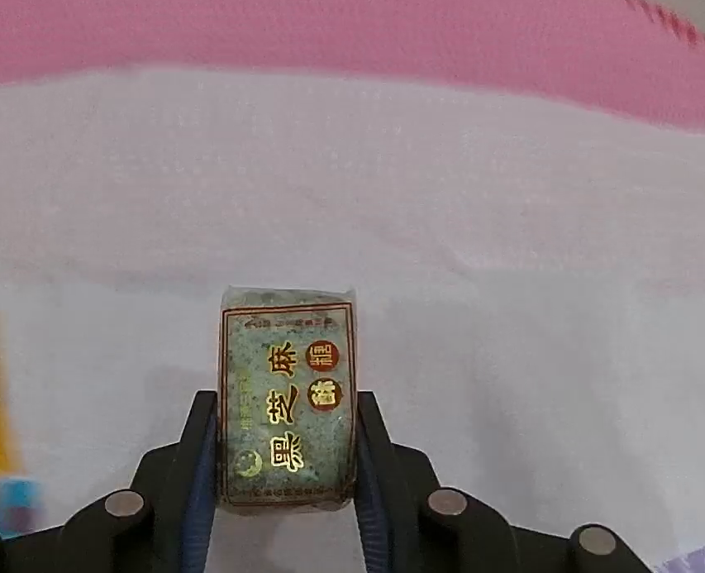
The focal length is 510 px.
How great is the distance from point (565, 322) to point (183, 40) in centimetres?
24.3

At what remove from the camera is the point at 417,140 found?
9.29 inches

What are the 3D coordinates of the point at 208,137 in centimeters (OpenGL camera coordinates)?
(-6.4, 6.8, -21.9)

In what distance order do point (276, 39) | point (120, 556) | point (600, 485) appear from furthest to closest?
point (276, 39) > point (600, 485) > point (120, 556)

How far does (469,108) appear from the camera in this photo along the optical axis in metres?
0.254

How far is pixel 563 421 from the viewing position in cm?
17.5

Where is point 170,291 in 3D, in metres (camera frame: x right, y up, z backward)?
(-0.066, -0.002, -0.179)

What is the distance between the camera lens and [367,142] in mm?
230

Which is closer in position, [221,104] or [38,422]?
[38,422]

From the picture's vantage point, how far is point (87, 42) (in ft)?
0.811

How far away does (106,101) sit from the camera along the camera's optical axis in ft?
0.735

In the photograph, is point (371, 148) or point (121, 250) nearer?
point (121, 250)

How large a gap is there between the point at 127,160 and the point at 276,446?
0.157m

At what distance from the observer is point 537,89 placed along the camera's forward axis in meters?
0.273

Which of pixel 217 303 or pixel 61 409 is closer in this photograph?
pixel 61 409

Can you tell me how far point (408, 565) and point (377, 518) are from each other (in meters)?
0.015

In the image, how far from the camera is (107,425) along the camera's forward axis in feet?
0.497

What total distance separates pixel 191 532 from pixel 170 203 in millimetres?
151

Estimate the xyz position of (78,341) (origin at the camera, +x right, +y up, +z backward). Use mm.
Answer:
(-97, -20, -164)

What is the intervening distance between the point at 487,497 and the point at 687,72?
0.363m

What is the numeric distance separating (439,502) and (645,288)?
0.599 ft

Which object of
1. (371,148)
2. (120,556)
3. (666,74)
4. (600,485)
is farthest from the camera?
(666,74)

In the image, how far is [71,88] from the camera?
0.743ft
